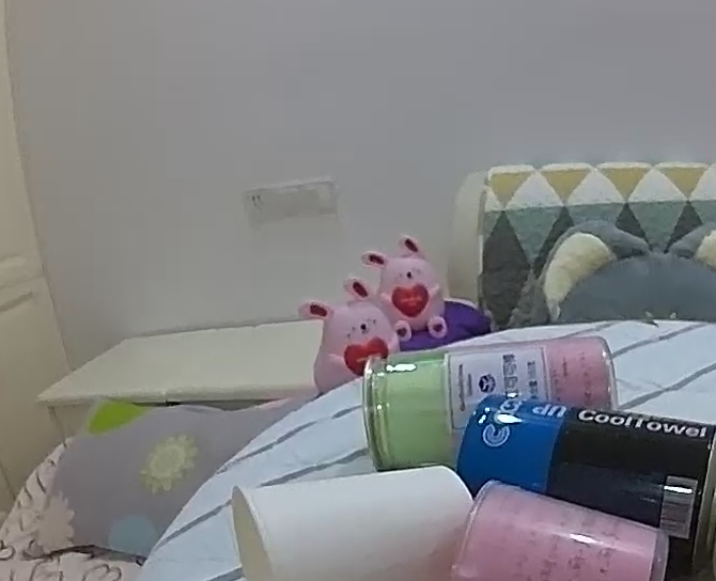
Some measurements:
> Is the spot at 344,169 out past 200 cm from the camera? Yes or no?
no
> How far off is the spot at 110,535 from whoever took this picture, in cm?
108.0
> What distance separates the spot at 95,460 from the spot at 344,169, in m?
0.788
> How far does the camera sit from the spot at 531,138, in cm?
126.5
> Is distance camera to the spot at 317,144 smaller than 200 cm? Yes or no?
yes
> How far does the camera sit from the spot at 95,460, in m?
1.175
